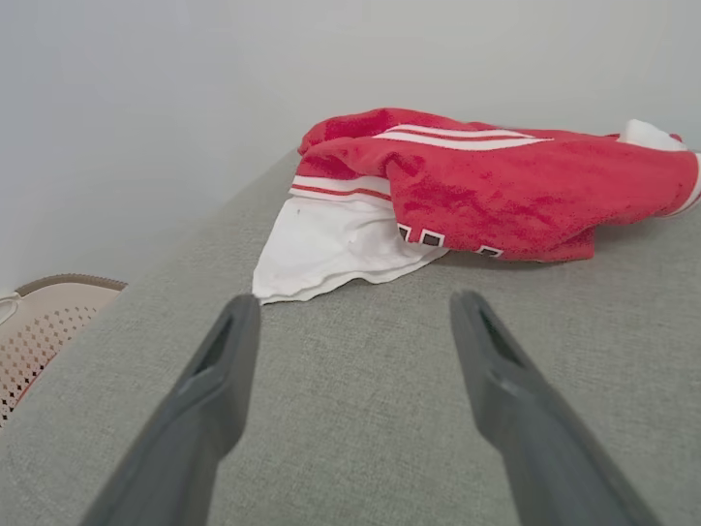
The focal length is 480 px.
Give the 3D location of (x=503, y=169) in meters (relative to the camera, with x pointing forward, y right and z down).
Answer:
(0.268, 0.087, -0.054)

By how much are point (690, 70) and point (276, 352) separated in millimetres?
560

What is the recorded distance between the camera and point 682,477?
19.9cm

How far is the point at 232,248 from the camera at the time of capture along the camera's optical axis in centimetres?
34.5

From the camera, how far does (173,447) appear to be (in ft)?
0.232

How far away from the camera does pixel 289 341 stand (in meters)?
0.270

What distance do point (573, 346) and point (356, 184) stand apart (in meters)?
0.182

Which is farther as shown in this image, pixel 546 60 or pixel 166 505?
pixel 546 60

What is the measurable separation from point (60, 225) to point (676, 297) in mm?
797

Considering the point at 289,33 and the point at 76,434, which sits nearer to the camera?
the point at 76,434

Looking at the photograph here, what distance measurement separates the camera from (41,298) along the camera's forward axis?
0.732 m

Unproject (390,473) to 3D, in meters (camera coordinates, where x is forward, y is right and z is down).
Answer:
(0.214, 0.017, 0.091)

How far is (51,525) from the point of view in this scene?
0.200m

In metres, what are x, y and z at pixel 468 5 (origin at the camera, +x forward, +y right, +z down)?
(0.556, 0.142, -0.314)

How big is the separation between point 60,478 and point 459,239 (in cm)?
22.8

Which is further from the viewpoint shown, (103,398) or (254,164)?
(254,164)

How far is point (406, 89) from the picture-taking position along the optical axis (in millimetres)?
652

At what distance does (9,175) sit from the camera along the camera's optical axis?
652 mm

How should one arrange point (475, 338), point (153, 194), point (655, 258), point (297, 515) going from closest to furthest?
point (475, 338) < point (297, 515) < point (655, 258) < point (153, 194)

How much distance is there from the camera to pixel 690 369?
23.3cm

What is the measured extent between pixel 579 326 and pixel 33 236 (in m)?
0.757

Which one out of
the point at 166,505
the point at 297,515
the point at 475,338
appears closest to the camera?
the point at 166,505

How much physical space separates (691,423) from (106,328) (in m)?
0.315
